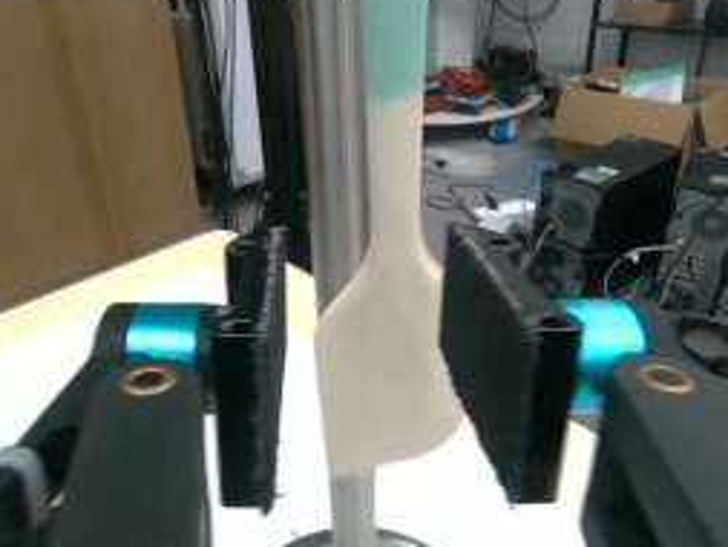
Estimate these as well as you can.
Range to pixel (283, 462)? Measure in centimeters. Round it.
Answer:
41 centimeters.
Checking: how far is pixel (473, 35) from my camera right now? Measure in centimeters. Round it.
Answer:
313 centimeters.
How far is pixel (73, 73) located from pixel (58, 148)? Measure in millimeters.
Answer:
224 millimeters.
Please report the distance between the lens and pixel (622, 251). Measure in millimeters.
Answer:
1663 millimeters.
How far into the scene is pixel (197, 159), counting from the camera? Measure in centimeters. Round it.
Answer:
233 centimeters.
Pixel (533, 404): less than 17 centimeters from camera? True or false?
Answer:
True.
